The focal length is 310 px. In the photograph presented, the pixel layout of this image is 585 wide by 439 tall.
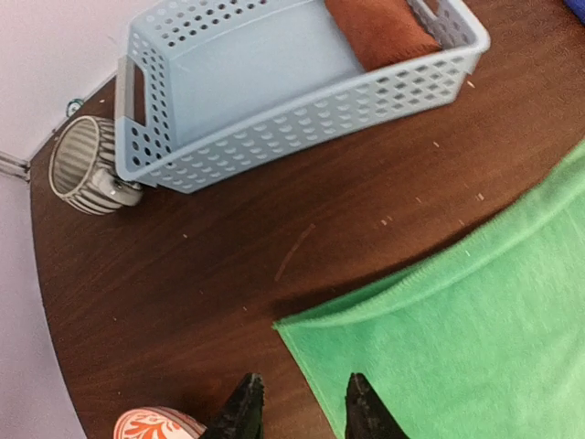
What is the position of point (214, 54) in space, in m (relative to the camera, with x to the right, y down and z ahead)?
(-0.099, -0.200, 0.305)

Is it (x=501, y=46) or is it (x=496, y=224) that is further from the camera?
(x=501, y=46)

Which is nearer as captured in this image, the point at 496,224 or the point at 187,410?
the point at 496,224

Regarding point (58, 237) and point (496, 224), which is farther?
point (58, 237)

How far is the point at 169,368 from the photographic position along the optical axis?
261 millimetres

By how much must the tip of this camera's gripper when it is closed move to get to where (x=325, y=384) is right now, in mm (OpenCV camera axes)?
(20, 73, 134)

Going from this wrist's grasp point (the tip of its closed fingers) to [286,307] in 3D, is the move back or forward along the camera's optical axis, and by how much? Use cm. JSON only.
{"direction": "forward", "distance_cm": 15.3}

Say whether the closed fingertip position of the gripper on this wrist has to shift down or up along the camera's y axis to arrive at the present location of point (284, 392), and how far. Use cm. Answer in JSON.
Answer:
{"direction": "down", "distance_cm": 8.5}

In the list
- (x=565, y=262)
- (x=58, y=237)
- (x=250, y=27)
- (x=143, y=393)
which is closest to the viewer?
(x=565, y=262)

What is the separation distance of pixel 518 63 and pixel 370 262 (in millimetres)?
262

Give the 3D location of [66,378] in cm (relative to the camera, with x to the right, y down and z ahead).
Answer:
(-30.9, 19.7, 29.2)

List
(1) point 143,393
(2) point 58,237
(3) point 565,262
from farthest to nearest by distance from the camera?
(2) point 58,237
(1) point 143,393
(3) point 565,262

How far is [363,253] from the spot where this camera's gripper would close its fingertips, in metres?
0.158

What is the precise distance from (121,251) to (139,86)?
17.7 cm

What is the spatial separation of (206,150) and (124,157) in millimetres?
69

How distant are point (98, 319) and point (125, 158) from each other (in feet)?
0.662

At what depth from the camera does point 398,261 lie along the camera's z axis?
23.2cm

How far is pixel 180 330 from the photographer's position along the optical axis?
0.264 meters

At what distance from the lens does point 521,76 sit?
0.229 m

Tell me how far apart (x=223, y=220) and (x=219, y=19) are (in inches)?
9.35

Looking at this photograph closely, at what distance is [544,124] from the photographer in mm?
218

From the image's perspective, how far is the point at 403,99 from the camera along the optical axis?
217 millimetres

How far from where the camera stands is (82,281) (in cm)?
30.5

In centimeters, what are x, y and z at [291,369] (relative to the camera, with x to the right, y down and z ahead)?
(-0.8, 11.6, 23.6)

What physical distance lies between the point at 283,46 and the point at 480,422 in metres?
0.403

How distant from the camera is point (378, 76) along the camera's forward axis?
175 mm

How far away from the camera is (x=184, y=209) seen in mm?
284
